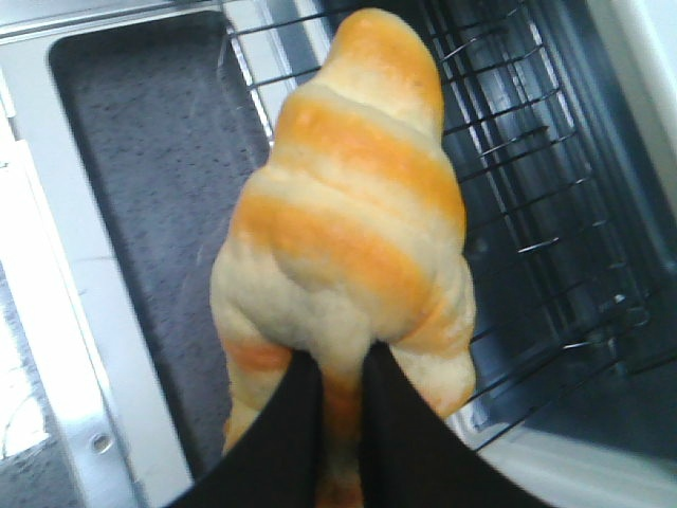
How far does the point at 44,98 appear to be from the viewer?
233 millimetres

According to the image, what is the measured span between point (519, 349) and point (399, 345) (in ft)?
0.75

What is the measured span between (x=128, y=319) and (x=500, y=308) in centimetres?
21.1

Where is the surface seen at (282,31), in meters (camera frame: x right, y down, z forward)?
(-0.032, -0.112, 0.274)

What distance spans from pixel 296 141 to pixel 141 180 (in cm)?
17.6

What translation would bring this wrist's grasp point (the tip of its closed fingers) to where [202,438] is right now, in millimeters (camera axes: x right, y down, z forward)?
(-69, 64, 137)

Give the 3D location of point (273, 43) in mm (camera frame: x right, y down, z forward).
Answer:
(-36, -104, 272)

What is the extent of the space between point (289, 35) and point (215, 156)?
0.07 meters

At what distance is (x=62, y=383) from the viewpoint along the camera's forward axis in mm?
216

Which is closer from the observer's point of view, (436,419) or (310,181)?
(436,419)

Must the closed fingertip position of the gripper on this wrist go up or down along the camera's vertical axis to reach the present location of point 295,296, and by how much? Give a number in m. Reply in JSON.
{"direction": "up", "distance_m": 0.021}

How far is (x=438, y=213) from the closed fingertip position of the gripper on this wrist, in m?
0.04

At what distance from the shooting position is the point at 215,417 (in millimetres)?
259

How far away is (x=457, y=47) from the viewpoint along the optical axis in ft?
1.09

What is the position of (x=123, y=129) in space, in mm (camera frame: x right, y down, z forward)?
(-113, -59, 270)

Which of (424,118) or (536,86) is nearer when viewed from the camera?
(424,118)

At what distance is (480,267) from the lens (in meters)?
0.32

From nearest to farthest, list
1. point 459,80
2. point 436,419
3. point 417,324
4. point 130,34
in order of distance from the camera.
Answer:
point 436,419
point 417,324
point 130,34
point 459,80

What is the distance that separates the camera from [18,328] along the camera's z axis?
216mm

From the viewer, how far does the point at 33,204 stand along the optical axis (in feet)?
0.73

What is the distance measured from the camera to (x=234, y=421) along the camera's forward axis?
0.382 ft

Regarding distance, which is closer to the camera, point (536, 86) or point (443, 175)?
point (443, 175)

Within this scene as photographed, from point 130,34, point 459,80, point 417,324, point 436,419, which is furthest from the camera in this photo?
point 459,80

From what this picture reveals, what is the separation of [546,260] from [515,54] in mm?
137

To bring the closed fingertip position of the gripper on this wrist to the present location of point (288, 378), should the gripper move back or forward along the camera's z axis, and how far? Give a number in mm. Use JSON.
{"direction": "back", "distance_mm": 21}

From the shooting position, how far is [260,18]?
271 mm

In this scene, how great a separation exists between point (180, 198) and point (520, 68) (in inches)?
9.20
